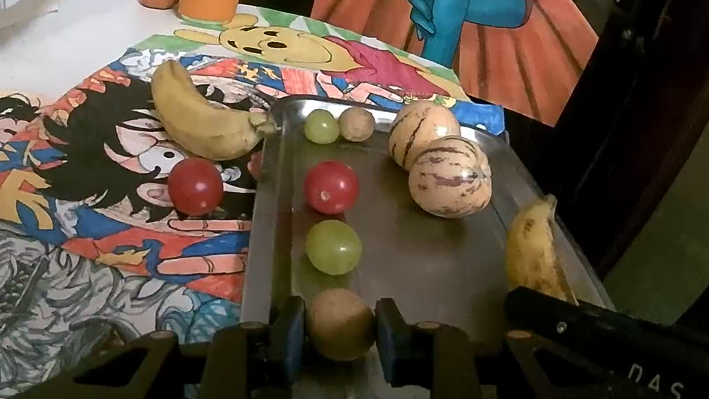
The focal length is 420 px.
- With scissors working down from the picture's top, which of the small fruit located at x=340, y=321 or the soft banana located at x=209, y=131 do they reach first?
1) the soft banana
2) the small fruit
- 1
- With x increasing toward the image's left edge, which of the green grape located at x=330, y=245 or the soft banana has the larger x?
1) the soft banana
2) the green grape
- 1
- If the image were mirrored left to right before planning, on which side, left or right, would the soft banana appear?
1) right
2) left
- 1
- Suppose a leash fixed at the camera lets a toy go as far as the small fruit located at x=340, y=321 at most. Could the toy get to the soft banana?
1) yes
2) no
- 2
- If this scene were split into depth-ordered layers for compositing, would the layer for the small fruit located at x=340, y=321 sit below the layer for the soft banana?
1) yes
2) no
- 2
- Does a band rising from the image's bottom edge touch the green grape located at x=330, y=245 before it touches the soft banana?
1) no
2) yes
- 2
